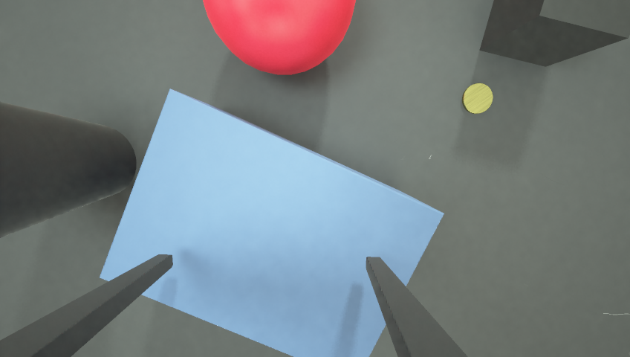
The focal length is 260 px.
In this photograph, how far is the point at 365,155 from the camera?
0.173 meters

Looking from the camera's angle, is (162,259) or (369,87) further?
(369,87)

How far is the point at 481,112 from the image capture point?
0.168 meters

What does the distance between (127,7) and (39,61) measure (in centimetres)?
6.7

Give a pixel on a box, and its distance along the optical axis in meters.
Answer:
(265, 233), 0.117 meters

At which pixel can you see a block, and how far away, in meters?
(554, 28), 0.128 meters

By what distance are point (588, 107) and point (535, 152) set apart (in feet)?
0.141

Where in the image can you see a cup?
(56, 165)

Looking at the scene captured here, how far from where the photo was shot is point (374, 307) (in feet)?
0.398

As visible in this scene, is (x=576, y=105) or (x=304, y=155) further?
(x=576, y=105)

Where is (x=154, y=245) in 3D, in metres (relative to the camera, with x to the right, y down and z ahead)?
(-0.072, 0.030, 0.117)

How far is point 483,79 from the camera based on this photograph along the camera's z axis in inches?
6.58

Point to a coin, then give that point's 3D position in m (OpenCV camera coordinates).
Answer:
[477, 98], at (0.104, -0.051, 0.167)

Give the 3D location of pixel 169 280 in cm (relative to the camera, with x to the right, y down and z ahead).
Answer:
(-6.7, 4.7, 11.9)

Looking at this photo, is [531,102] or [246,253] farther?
[531,102]

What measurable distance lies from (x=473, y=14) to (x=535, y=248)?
0.530 ft

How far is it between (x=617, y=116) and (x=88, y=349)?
39.9 cm

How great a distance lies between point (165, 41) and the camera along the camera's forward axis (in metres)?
0.164

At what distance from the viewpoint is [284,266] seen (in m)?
0.119

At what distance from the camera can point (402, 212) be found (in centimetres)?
11.6

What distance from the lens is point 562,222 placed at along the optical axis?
0.179 metres
